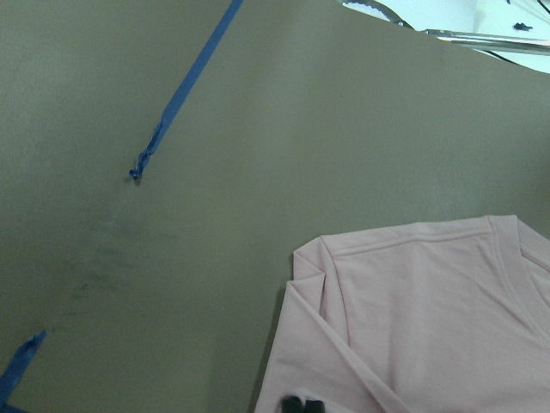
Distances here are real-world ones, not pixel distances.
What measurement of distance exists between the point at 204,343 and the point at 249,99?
0.191m

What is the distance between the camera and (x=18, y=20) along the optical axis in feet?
1.083

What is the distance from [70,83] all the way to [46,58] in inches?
1.32

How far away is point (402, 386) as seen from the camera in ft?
0.776

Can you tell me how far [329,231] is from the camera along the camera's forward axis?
27.9 centimetres

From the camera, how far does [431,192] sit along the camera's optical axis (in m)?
0.306

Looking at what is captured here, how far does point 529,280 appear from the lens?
280 mm

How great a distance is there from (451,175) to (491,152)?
4.9cm

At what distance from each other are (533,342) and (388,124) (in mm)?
188

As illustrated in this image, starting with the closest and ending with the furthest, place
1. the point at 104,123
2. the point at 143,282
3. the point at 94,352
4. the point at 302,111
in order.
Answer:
the point at 94,352 → the point at 143,282 → the point at 104,123 → the point at 302,111

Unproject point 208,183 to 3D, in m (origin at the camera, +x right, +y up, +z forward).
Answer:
(-0.047, 0.018, 0.283)

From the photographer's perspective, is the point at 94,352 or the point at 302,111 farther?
the point at 302,111

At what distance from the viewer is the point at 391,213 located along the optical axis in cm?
29.2

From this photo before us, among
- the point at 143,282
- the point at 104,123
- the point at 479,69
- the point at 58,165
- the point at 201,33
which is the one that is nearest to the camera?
the point at 143,282

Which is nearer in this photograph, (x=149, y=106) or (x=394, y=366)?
(x=394, y=366)

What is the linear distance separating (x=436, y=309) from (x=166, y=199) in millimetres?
194

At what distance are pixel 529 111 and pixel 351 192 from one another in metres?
0.202

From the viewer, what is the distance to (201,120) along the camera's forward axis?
1.010ft

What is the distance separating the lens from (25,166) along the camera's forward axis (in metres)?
0.271

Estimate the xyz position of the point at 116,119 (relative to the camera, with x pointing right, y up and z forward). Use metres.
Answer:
(-0.118, 0.067, 0.298)

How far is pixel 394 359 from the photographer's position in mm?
244

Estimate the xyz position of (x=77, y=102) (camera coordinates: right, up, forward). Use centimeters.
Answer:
(-14.9, 8.0, 30.0)

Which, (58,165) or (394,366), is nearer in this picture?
(394,366)
